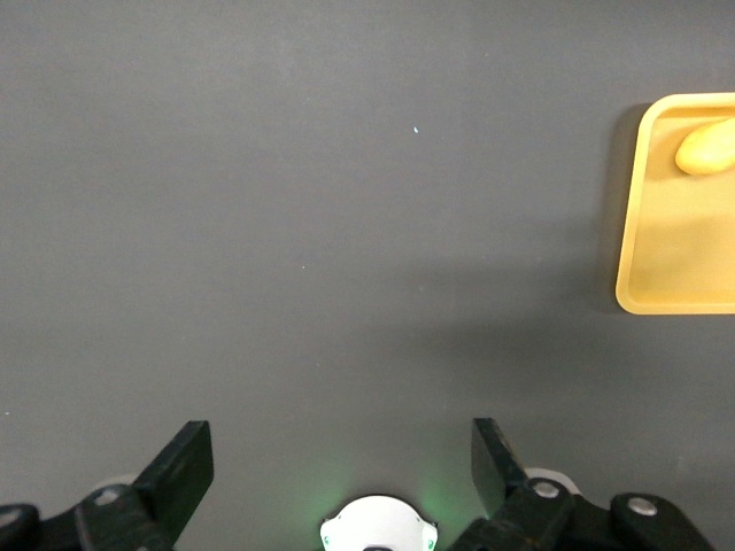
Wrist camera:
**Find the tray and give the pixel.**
x=643, y=247

